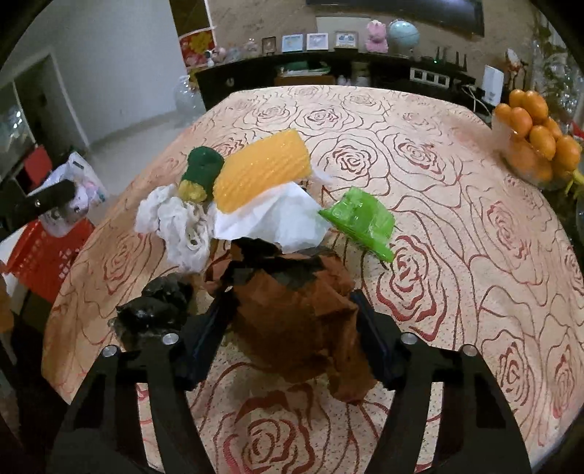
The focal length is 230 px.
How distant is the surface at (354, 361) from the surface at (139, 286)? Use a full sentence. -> The straight-line distance between the surface at (139, 286) and the surface at (354, 361) is 17.4cm.
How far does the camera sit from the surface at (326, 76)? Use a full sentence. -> The range from the camera to the surface at (326, 76) is 103.4cm.
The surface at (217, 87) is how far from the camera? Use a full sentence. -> From where the picture was taken, the surface at (217, 87) is about 113.7cm away.
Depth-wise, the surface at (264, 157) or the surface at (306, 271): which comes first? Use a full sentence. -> Out of the surface at (264, 157) and the surface at (306, 271), closest to the camera is the surface at (306, 271).
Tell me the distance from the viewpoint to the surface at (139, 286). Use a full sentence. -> The estimated depth of the surface at (139, 286) from the camera is 16.0cm.
